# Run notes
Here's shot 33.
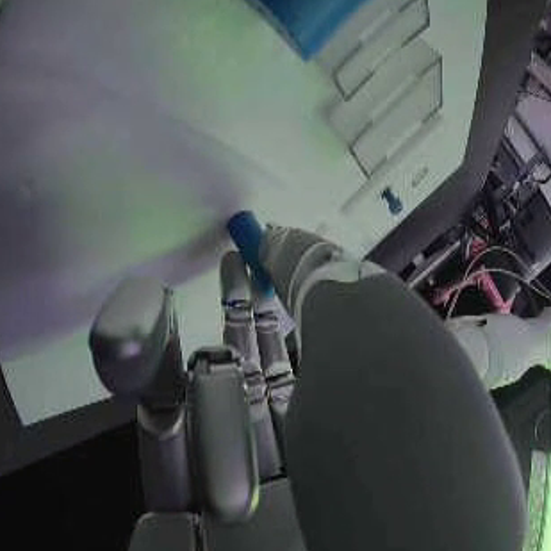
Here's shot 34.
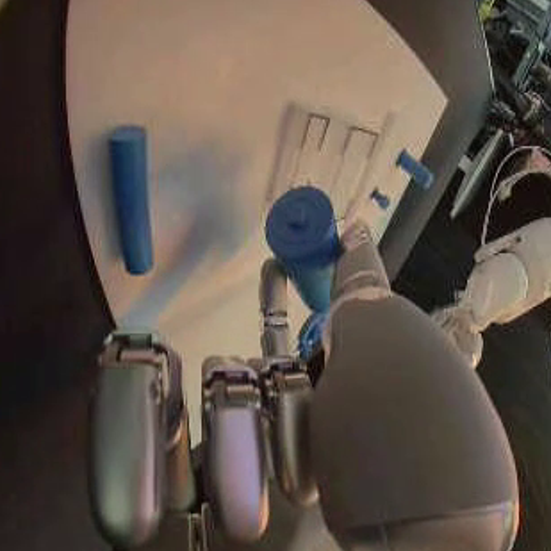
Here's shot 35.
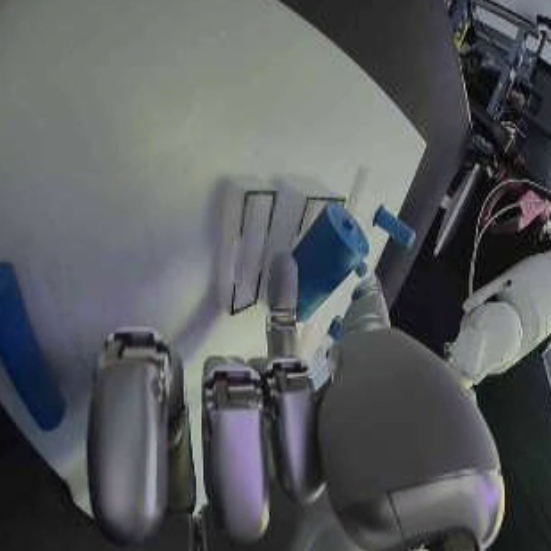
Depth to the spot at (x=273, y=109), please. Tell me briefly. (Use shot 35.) Roughly 0.106 m from the viewpoint.
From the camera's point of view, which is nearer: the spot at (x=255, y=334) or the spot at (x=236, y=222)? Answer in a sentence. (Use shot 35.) The nearer one is the spot at (x=236, y=222).
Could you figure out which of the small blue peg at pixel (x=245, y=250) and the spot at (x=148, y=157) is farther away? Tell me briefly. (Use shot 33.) The small blue peg at pixel (x=245, y=250), by depth.
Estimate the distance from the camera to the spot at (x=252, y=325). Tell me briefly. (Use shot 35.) Approximately 0.170 m.
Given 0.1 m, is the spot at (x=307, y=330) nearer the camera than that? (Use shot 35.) Nope
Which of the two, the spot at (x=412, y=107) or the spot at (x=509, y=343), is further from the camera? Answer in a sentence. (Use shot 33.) The spot at (x=509, y=343) is the farther one.
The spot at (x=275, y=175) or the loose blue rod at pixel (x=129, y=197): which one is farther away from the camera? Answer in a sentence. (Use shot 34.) That's the spot at (x=275, y=175).
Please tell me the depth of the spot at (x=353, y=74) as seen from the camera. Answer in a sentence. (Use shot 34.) I'd estimate 0.143 m.
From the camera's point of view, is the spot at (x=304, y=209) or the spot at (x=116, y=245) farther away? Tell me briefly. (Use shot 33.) The spot at (x=304, y=209), I'd say.
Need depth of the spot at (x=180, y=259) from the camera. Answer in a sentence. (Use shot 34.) It's roughly 0.138 m from the lens.
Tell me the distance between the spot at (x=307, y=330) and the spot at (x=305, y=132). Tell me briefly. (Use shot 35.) 0.163 m
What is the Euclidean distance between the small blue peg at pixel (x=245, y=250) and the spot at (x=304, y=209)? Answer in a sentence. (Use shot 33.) It's about 0.068 m.
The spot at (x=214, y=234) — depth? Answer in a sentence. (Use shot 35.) Its depth is about 0.115 m.
